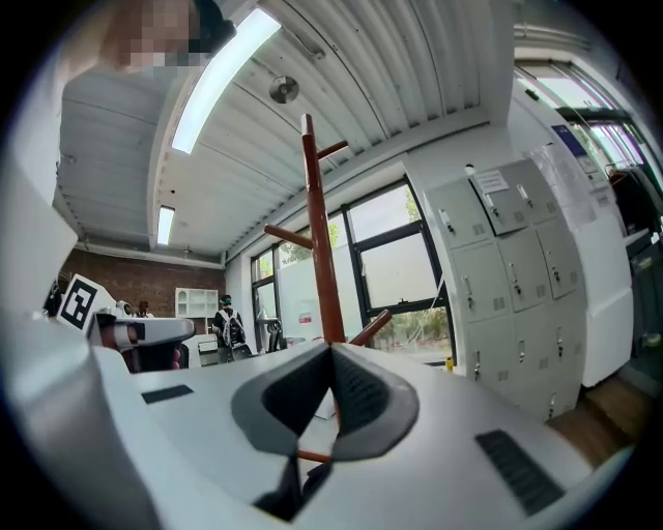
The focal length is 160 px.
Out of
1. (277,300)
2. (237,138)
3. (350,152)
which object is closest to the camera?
(237,138)

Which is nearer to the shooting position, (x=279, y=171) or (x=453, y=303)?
(x=453, y=303)

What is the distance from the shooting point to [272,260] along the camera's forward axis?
2.990 metres

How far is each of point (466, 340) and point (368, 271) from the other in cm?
129.1

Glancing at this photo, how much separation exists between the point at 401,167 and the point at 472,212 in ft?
3.924

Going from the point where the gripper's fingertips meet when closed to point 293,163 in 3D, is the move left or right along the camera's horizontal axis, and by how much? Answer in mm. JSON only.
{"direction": "left", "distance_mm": 497}

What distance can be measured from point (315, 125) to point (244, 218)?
79.54 inches

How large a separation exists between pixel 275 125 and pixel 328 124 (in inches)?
21.70

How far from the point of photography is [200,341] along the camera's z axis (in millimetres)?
2529

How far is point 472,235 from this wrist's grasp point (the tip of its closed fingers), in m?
1.070

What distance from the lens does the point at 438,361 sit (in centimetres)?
129.0

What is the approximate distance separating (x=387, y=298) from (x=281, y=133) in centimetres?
216.0

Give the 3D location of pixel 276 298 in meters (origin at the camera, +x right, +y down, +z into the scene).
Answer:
(-1.093, 0.622, 2.813)

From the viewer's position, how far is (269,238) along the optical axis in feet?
9.296

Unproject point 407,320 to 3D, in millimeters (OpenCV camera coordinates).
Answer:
(810, 602, 1577)

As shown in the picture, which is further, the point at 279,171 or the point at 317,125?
the point at 279,171

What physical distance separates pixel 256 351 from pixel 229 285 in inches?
69.08

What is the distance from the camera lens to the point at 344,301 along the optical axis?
202.6cm

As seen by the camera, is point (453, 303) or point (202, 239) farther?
point (202, 239)

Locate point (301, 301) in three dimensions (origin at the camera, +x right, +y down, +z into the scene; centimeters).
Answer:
(-36.0, 40.5, 171.0)

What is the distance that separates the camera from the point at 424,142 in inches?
52.86

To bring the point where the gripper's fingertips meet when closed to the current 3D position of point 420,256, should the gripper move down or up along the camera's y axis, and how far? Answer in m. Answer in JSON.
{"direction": "up", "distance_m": 0.157}

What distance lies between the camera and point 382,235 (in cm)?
180.4

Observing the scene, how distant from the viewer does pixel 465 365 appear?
0.671 meters

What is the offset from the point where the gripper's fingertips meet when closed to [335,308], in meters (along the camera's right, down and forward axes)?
(0.009, 0.012, 0.122)

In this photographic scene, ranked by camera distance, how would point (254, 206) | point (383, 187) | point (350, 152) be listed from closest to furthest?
point (350, 152)
point (383, 187)
point (254, 206)

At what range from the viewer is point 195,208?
6.394ft
